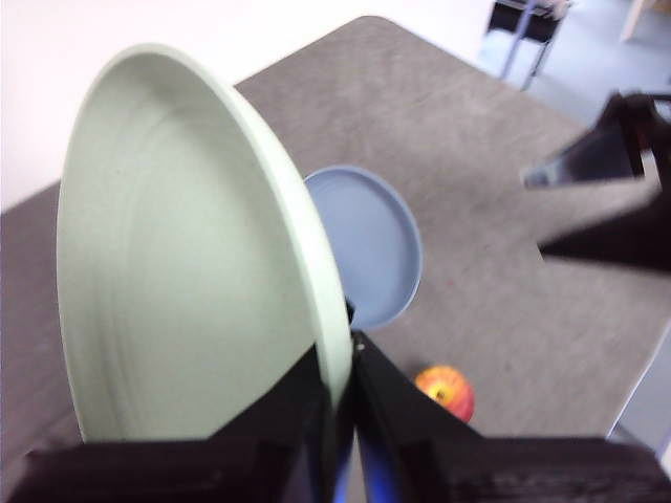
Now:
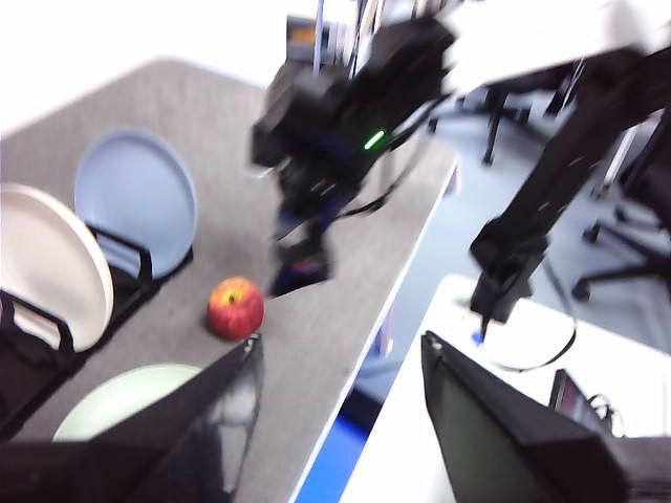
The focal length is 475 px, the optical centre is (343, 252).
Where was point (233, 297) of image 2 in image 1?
[442, 394]
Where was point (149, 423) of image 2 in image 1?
on the gripper
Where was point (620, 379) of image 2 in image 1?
out of view
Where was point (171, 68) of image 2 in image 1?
[380, 33]
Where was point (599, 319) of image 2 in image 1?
out of view
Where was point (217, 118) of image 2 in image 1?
[426, 110]
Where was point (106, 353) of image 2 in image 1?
hidden
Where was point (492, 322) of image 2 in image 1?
out of view
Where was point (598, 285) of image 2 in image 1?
out of view
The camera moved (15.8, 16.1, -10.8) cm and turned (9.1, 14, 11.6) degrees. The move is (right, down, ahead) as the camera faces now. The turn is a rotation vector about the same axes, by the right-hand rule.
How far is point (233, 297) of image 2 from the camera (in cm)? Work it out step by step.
Same point in image 1: (442, 394)
Lens distortion: small
Without the rotation = (442, 394) rotated by (-9.1, -14, -11.6) degrees = (362, 463)
Shift in y = 463 - 297 = 166 px
Pixels from centre = 463 - 252 = 211 px
Depth = (focal length * move down - pixels from centre * move ahead) / shift = (475 * 16.1 - 211 * (-10.8)) / 166 = (7647.5 - (-2278.8)) / 166 = 9926.3 / 166 = 59.8 cm
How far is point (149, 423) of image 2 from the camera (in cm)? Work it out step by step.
Same point in image 1: it moves with the camera, so can't triangulate
Depth ~ 7.2 cm
